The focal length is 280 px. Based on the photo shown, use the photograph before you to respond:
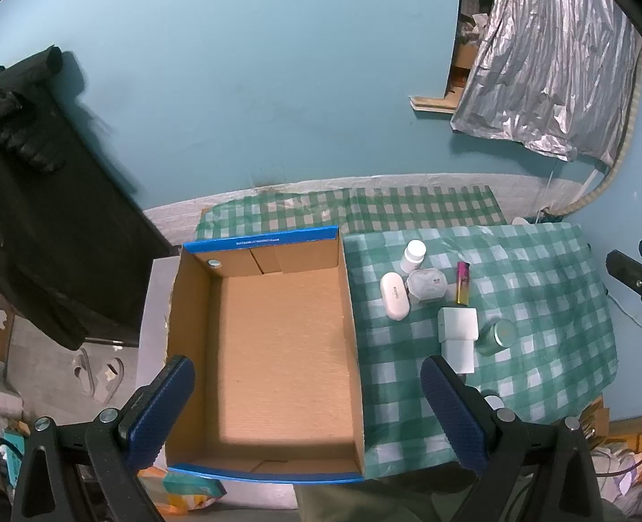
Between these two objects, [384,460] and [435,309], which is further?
[435,309]

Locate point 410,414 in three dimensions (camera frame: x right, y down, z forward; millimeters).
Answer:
(128, 211, 327)

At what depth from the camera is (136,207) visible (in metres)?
0.908

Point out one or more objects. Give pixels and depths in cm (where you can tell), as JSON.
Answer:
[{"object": "open cardboard box", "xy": [281, 347], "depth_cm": 38.5}, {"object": "black garment", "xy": [15, 198]}]

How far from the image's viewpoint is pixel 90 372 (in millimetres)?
982

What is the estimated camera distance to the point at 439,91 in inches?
24.47

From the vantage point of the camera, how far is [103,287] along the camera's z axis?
67.3 centimetres

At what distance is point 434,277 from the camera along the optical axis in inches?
15.98

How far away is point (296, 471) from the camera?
0.247 meters

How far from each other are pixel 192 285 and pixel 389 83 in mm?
674

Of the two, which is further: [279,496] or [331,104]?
[279,496]

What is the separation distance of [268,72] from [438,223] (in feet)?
2.322

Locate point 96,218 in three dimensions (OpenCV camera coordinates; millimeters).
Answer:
(-702, -145, 650)

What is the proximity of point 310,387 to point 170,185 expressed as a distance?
84.8 cm

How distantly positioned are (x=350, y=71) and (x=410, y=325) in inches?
23.95

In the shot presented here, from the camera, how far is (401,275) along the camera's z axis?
0.433 m

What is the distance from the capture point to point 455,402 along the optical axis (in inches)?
3.00

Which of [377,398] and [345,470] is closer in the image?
[345,470]
